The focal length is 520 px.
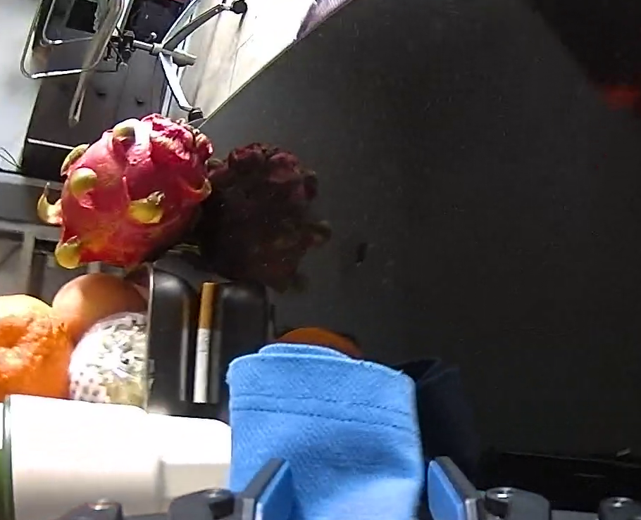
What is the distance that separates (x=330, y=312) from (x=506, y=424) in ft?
0.34

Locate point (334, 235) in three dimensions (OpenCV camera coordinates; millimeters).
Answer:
(6, -11, 237)

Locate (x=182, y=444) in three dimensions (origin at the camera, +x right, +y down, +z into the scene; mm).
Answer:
(-74, 93, 253)

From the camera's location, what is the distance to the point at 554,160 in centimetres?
14.7

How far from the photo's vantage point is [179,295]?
0.34 metres

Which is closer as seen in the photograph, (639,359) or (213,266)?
(639,359)

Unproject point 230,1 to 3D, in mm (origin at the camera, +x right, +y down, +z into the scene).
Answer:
(-336, -950, 1721)

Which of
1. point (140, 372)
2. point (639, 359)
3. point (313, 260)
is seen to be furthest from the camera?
point (140, 372)

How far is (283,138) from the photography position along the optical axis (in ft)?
0.98

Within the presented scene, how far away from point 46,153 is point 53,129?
100 millimetres

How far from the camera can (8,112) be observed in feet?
6.82

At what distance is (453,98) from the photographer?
188 millimetres

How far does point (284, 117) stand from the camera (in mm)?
304

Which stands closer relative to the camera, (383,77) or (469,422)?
(469,422)

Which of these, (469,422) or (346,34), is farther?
(346,34)

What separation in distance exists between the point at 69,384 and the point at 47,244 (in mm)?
1984

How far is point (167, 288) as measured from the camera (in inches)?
13.18

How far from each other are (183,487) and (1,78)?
2566 millimetres

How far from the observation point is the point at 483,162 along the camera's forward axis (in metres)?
0.17

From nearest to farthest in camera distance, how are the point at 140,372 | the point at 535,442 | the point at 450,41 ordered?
1. the point at 535,442
2. the point at 450,41
3. the point at 140,372

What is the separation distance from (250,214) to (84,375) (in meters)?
0.15

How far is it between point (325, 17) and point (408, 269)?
0.18 m

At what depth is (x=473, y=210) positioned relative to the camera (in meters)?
0.17
